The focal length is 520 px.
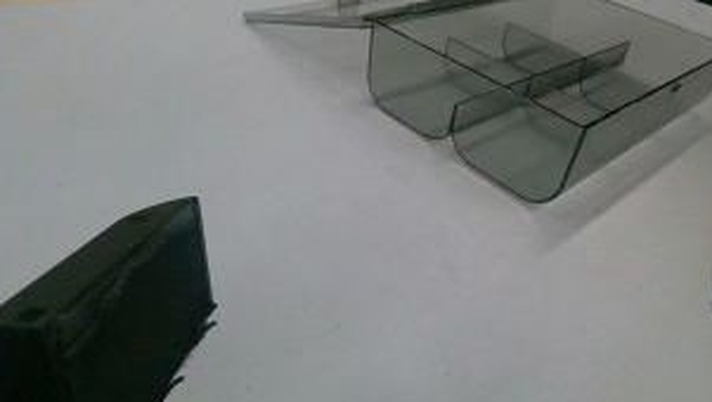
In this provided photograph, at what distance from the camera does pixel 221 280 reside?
174 mm

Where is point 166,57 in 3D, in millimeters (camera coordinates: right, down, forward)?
(-105, -80, 299)

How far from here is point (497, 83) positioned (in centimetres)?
20.8

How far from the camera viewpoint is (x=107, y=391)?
70 millimetres

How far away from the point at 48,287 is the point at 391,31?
20.5 centimetres

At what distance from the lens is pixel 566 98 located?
299 millimetres

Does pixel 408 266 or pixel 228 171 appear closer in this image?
pixel 408 266

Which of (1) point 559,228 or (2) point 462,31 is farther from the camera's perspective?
(2) point 462,31

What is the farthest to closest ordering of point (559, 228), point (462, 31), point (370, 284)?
1. point (462, 31)
2. point (559, 228)
3. point (370, 284)

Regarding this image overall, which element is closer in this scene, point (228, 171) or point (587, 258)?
point (587, 258)

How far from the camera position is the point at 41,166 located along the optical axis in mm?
214

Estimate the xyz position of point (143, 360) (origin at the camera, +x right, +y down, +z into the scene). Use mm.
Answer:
(-30, 23, 77)

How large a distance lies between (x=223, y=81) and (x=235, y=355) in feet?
0.572

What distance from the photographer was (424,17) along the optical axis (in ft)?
0.909

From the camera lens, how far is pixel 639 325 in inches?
6.72

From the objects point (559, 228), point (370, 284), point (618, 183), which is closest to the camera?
point (370, 284)

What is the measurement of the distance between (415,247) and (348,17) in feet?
0.760

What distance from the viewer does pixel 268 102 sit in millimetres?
270

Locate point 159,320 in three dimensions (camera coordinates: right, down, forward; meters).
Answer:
(-0.029, 0.018, 0.080)

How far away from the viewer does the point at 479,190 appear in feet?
0.737

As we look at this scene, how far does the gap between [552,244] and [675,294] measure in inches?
1.93

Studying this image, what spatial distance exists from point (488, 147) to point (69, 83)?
0.677 feet

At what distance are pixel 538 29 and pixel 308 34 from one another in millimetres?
161
